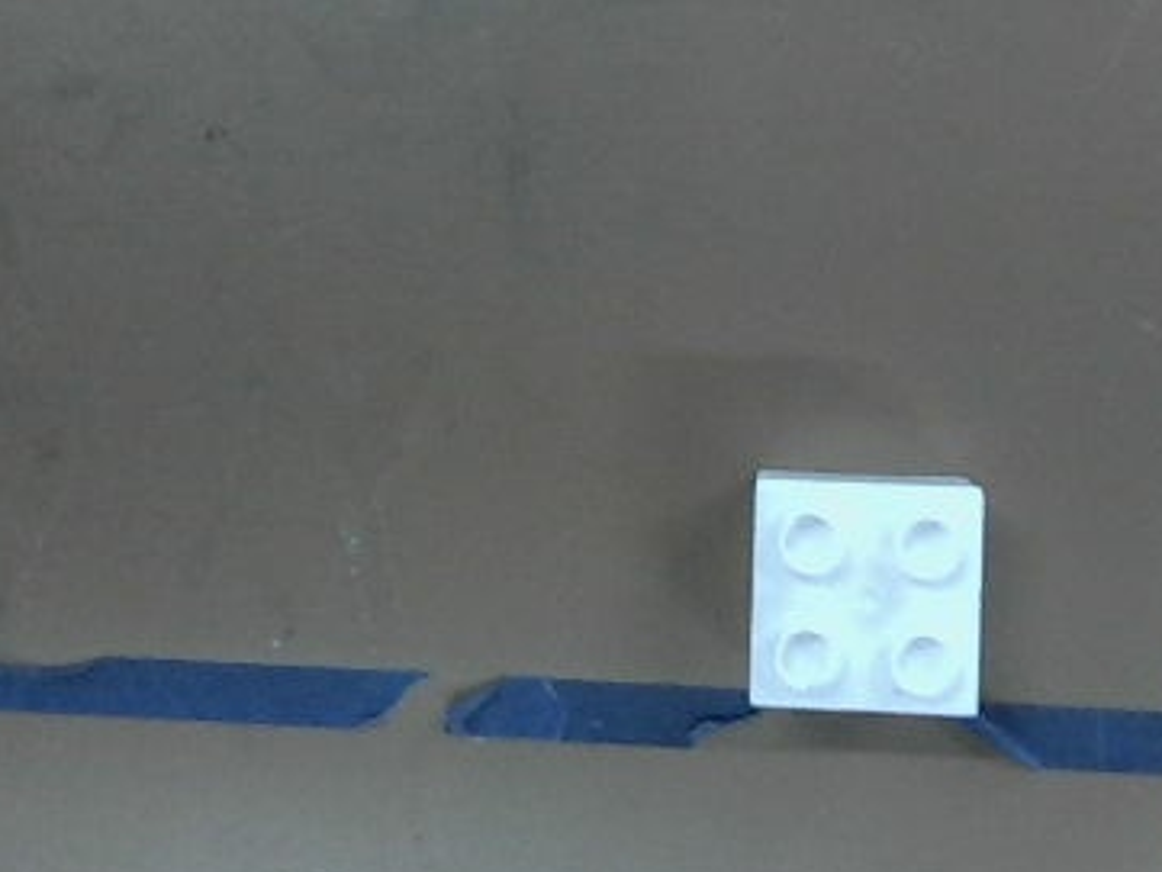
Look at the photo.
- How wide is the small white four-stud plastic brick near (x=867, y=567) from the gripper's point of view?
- about 1.2 in
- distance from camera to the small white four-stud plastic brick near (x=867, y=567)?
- about 8.1 in
